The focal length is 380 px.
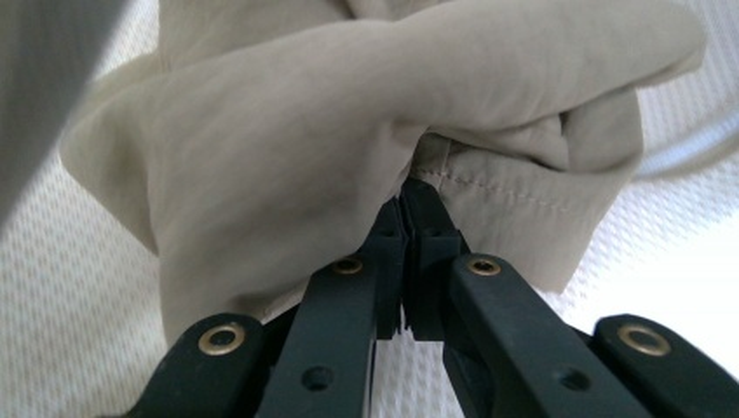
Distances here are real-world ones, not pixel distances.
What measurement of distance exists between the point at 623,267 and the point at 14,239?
0.625 feet

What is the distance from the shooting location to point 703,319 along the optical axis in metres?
0.11

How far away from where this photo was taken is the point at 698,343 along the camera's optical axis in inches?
4.33

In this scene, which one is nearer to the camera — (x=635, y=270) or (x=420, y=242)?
(x=420, y=242)

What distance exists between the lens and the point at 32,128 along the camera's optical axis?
13.1 cm

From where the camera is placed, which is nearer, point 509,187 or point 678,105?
point 509,187

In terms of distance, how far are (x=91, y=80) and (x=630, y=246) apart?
0.637ft

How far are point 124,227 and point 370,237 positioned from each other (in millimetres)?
83

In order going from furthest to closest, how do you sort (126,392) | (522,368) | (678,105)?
(678,105)
(126,392)
(522,368)

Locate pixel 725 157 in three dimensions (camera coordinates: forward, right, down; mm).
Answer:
(135, 128, -19)

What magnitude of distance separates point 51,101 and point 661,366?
0.608 ft

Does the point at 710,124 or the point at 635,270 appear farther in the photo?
the point at 710,124

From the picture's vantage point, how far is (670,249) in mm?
121

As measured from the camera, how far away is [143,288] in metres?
0.11

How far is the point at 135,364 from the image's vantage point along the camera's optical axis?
0.331 feet

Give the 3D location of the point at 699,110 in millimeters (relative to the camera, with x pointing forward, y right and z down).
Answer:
(143, 126, -38)

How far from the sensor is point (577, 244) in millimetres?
109

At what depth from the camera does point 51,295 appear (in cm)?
11.0

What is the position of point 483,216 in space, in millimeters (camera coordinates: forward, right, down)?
(102, 31, 2)

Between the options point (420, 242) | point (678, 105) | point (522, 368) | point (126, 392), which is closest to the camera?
point (522, 368)

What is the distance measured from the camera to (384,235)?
0.08 m

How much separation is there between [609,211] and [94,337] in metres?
0.15

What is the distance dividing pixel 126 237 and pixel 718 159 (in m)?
0.20
